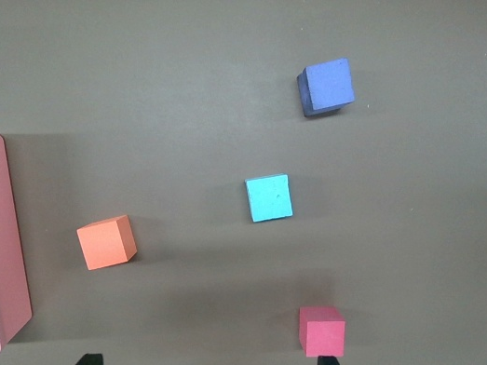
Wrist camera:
If you index the photo as a matrix with rows counted from the top, does the block near (326, 88) sit in a later row than the light blue foam cube near (270, 200)?
Answer:
no
Scanning upward from the bottom edge of the image, which of the light blue foam cube near (270, 200) or the block near (326, 88) do you hit last?
Answer:
the block
